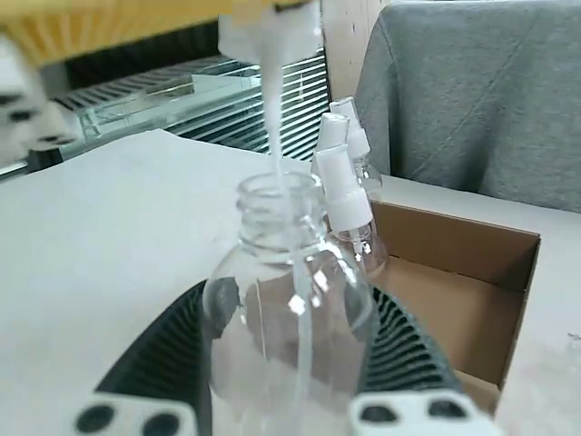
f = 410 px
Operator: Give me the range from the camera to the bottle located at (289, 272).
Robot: The bottle located at (289, 272) sits 10.2 cm from the camera.
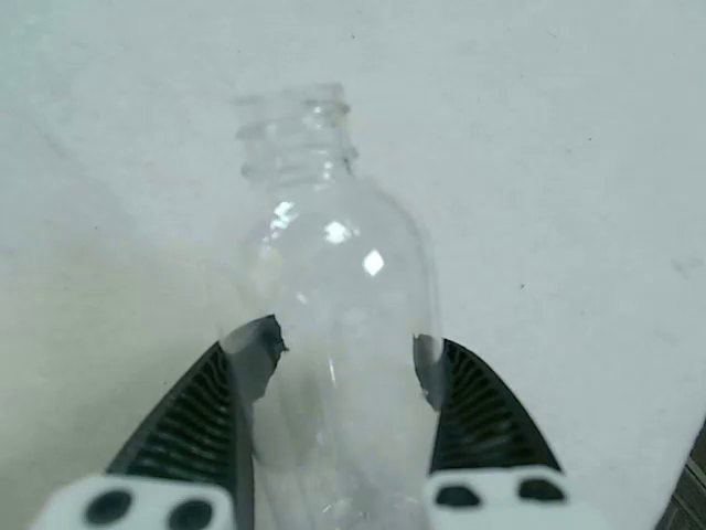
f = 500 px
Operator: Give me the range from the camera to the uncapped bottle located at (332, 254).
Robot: The uncapped bottle located at (332, 254) sits 14.9 cm from the camera.
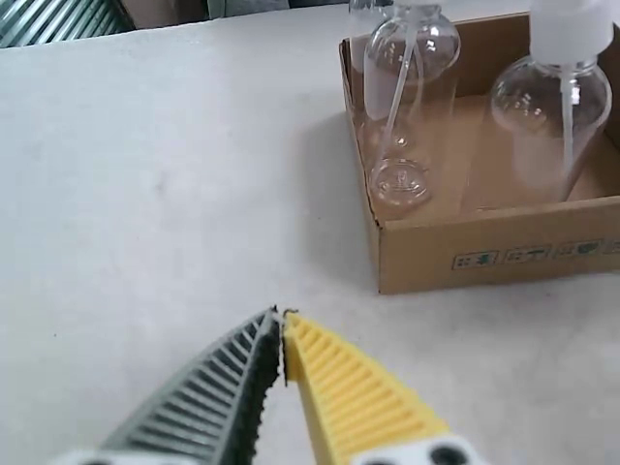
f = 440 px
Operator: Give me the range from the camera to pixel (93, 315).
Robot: Pixel (93, 315) sits 26.9 cm from the camera.
